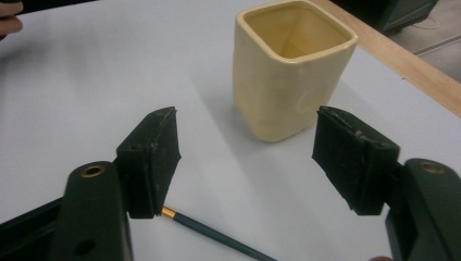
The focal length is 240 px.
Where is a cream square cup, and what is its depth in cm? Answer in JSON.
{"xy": [290, 70], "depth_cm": 17.4}
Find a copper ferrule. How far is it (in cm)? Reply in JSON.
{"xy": [169, 212], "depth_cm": 20.7}
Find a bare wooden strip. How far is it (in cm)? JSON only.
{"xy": [412, 70], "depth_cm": 36.8}
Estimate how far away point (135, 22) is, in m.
0.40
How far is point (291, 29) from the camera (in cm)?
24.7
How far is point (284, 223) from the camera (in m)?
0.21
